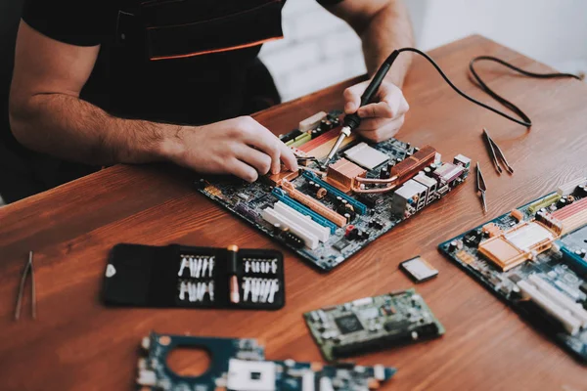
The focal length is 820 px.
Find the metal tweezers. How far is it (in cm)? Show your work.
Location: (22, 288)
Endpoints: (17, 320), (30, 251)
Size in pixels = √((30 − 17)² + (320 − 251)²) = 70 px
Actual size ≈ 7.5 cm
Depth = focal length × actual size / size in pixels = 820 × 7.5 / 70 = 87.9 cm
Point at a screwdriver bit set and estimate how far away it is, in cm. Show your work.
Location: (195, 277)
Endpoints: (107, 275), (283, 279)
Size in pixels = √((283 − 107)² + (279 − 275)²) = 176 px
Actual size ≈ 18.7 cm
Depth = focal length × actual size / size in pixels = 820 × 18.7 / 176 = 87.1 cm
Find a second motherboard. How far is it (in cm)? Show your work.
Location: (338, 192)
Endpoints: (201, 192), (469, 168)
Size in pixels = √((469 − 201)² + (192 − 168)²) = 269 px
Actual size ≈ 32.1 cm
Depth = focal length × actual size / size in pixels = 820 × 32.1 / 269 = 97.9 cm
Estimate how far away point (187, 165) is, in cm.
100.9
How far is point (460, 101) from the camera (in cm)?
119.8
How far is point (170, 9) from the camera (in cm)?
113.6
